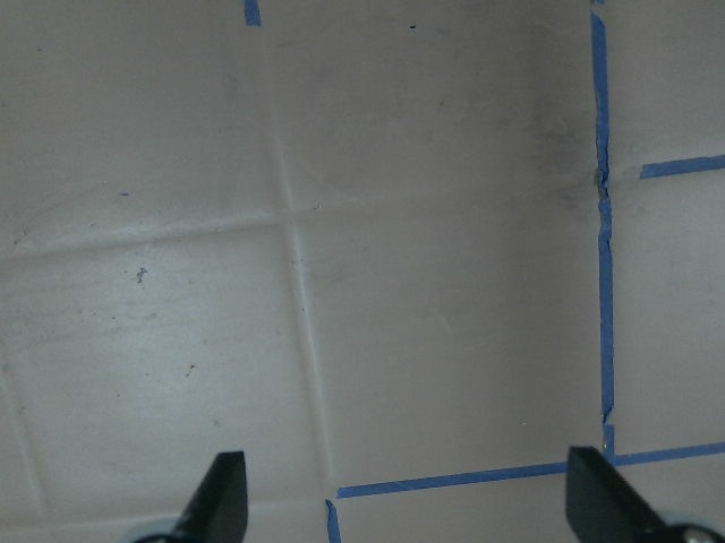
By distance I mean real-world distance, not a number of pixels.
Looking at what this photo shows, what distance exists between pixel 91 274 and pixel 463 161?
0.987ft

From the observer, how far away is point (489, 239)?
1.331 feet

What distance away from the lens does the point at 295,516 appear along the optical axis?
0.454 meters

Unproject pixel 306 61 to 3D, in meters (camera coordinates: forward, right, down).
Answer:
(0.380, -0.042, -0.153)

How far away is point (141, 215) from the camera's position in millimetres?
402

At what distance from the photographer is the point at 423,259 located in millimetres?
409

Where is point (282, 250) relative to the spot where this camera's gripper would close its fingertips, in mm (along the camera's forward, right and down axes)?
(247, -75, -75)

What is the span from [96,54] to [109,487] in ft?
1.146

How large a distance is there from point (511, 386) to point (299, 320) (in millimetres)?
181

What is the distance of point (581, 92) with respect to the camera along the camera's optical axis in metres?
0.384

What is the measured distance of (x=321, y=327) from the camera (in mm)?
420

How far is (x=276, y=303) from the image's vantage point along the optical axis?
0.416 meters

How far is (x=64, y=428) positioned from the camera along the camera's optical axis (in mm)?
437

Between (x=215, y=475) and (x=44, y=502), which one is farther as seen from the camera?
(x=44, y=502)

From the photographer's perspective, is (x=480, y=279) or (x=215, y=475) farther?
(x=480, y=279)

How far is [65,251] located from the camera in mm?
407

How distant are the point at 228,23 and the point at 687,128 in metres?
0.345

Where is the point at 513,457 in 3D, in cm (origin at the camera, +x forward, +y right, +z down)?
(44.3, 12.6, 15.5)

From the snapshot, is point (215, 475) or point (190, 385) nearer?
point (215, 475)

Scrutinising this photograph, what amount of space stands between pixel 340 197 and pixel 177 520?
0.313 meters

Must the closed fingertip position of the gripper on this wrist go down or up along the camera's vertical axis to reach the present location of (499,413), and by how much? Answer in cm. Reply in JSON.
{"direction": "down", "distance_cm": 5.8}

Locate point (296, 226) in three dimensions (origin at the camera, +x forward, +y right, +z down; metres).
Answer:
(0.404, -0.052, -0.036)

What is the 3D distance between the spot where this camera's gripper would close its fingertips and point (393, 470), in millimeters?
305

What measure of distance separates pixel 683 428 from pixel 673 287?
4.83 inches

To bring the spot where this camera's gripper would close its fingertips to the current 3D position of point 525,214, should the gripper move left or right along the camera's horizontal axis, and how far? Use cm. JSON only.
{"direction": "right", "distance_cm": 11.1}
